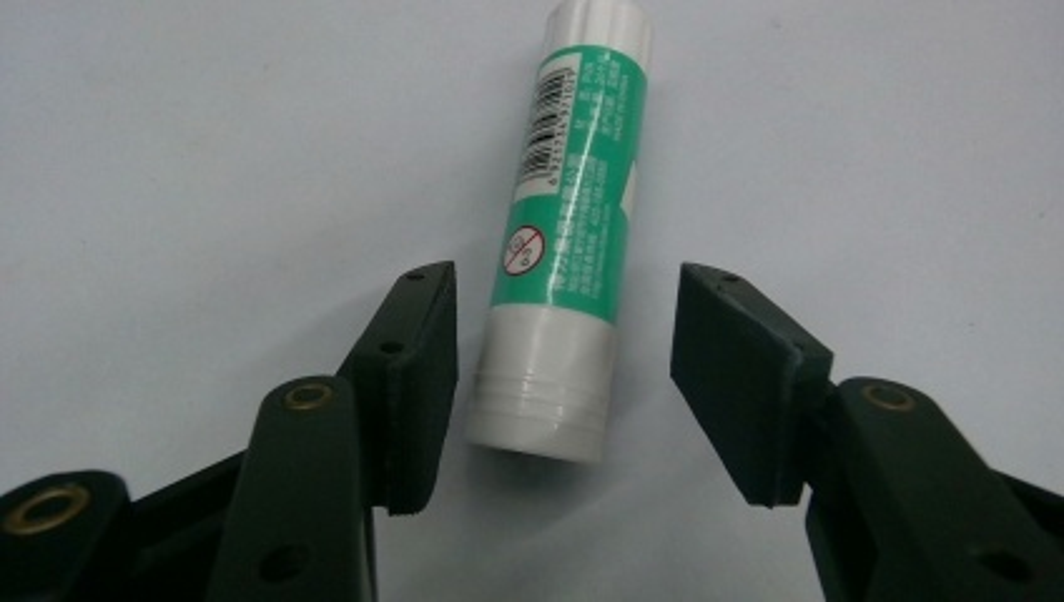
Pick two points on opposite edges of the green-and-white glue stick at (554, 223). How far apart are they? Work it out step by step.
True size ≈ 2.3 cm
Endpoints: (510, 216), (626, 235)
Size in the image = √((626 − 510)² + (235 − 216)²) = 118 px
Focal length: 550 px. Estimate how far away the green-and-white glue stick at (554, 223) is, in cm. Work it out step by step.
Depth = focal length × true size ÷ size in the image = 550 × 2.3 ÷ 118 = 10.7 cm
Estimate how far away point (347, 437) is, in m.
0.06
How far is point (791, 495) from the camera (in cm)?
7.5
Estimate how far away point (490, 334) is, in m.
0.10
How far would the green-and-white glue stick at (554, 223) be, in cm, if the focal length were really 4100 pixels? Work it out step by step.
Depth = focal length × true size ÷ size in the image = 4100 × 2.3 ÷ 118 = 79.9 cm
